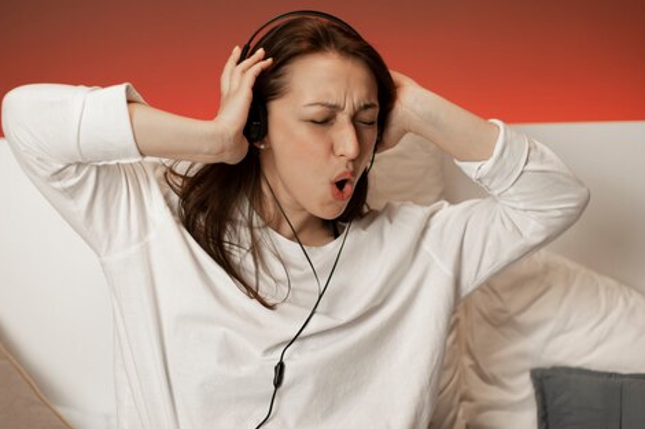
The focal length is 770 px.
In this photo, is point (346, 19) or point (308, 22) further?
point (346, 19)

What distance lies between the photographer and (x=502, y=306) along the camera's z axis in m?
1.73

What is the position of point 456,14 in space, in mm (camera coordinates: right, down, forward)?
(417, -624, 2397)

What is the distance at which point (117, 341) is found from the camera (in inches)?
53.4

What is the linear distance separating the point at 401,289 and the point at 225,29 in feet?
4.23

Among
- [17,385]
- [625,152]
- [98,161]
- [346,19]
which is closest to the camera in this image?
[98,161]

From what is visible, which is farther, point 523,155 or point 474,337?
point 474,337

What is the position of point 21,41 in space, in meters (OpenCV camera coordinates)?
(-0.95, -0.54, 2.43)

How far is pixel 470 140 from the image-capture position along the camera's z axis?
1.36 metres

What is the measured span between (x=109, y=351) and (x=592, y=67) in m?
1.67

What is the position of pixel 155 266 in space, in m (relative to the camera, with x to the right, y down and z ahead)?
(-0.28, 0.09, 1.30)

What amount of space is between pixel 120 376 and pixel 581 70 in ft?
5.69

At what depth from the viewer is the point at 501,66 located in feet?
7.93

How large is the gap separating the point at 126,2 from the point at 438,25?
97 cm

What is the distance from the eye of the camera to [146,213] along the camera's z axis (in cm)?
131

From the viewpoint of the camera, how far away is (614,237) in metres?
1.90

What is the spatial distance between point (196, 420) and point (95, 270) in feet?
2.08

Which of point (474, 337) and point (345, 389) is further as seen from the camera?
point (474, 337)

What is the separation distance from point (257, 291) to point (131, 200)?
0.26 meters

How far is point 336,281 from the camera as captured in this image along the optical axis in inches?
54.9

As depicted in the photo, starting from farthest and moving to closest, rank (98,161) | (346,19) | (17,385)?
1. (346,19)
2. (17,385)
3. (98,161)

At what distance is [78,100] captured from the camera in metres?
1.17

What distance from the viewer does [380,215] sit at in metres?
1.47
